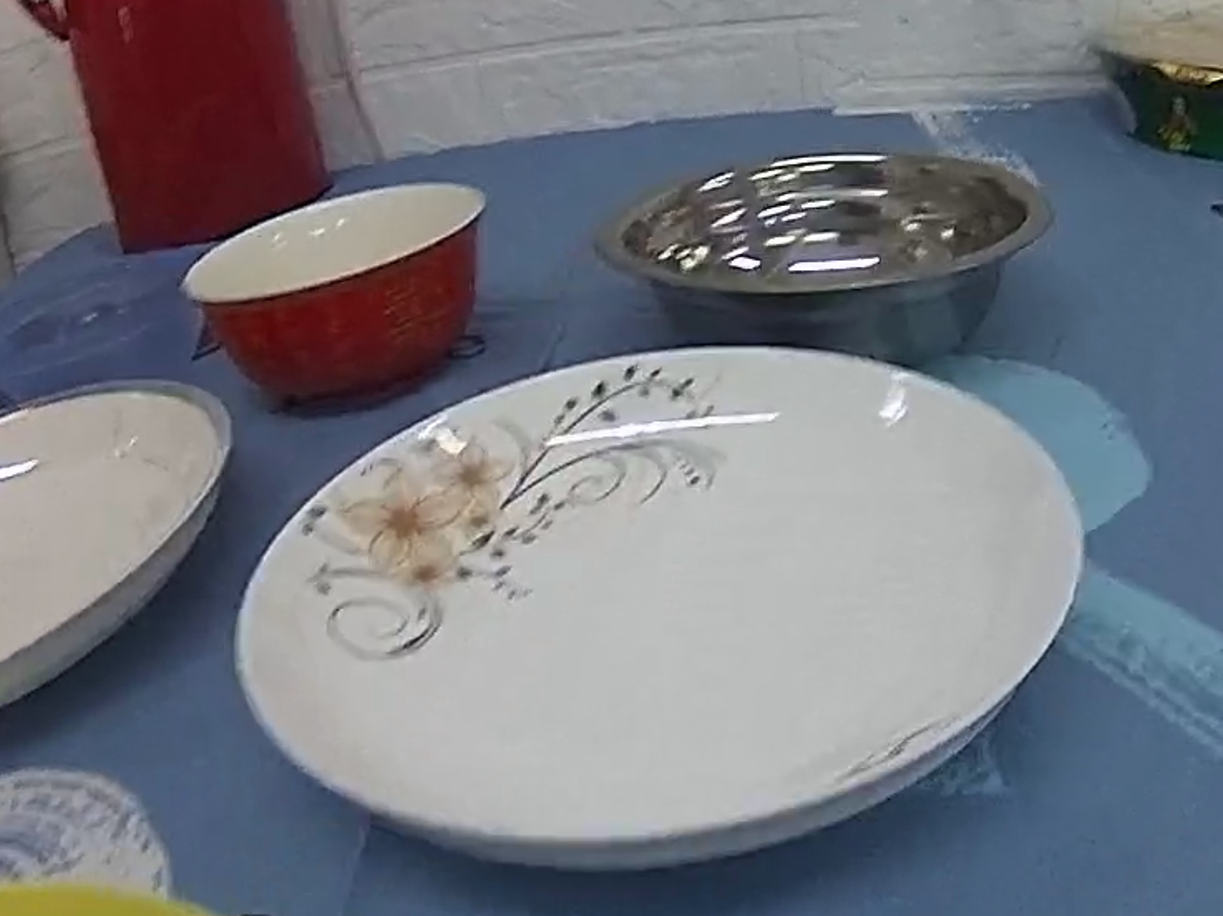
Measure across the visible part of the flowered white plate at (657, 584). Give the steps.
True span ≈ 16.8 cm
Opposite edges: (245, 696), (1079, 520)
Span in the image = √((1079 - 245)² + (696 - 520)²) = 852 px
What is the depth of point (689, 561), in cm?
29.5
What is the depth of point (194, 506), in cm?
29.5
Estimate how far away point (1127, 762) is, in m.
0.231
